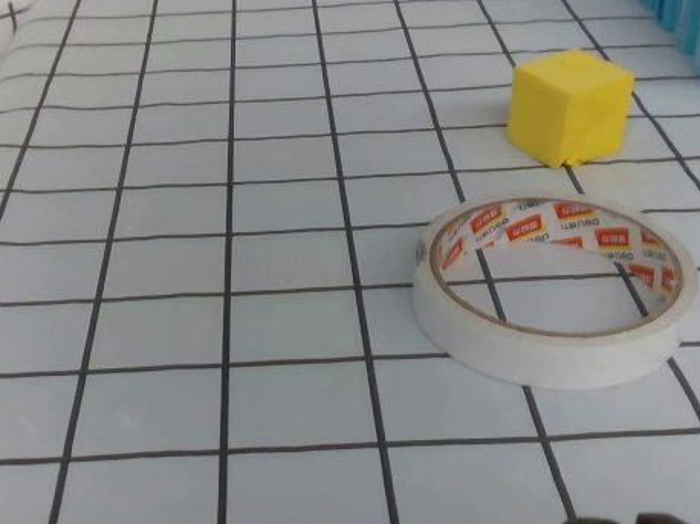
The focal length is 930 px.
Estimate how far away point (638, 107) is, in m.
0.467
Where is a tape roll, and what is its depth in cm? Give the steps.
Location: (543, 355)
Edges: (414, 280), (691, 303)
Apparent size = √((691 − 414)² + (303 − 280)²) = 278 px
Actual size ≈ 9.2 cm
Depth = focal length × actual size ÷ apparent size = 930 × 9.2 ÷ 278 = 30.8 cm
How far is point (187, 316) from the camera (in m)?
0.351
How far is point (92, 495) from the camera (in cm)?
28.4
